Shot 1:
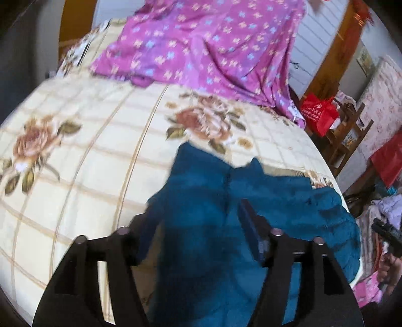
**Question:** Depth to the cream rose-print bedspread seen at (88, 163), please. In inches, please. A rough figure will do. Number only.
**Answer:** 10

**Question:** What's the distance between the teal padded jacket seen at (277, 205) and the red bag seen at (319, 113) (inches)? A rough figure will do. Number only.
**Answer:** 46

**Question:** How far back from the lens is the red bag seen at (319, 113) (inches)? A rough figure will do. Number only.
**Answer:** 36

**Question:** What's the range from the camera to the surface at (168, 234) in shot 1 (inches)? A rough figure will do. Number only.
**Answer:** 7

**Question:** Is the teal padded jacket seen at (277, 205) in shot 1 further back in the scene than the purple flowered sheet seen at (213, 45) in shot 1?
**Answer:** no

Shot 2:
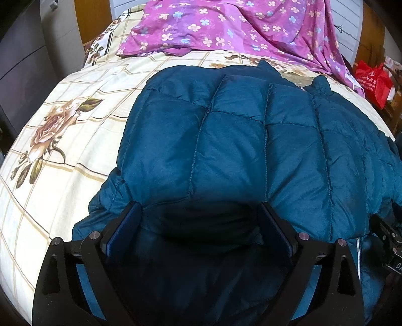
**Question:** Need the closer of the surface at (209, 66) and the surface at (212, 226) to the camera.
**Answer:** surface at (212, 226)

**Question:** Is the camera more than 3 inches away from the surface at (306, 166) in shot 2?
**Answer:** yes

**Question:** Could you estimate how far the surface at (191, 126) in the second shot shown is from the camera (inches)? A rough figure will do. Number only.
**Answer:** 5

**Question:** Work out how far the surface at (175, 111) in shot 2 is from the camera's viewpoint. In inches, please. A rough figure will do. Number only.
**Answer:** 5

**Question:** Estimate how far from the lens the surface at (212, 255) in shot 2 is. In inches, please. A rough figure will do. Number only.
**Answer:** 4

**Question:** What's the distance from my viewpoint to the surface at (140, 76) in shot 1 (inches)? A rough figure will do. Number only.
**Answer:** 20

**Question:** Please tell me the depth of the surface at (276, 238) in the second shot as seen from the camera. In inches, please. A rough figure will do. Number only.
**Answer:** 3

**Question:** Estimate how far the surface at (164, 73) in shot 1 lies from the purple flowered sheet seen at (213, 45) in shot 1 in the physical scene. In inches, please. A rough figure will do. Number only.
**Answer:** 14

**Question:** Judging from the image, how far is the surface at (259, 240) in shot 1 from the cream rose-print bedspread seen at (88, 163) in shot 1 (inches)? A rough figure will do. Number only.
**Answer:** 12

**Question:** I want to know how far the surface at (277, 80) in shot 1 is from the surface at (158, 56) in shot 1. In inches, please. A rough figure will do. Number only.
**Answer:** 29

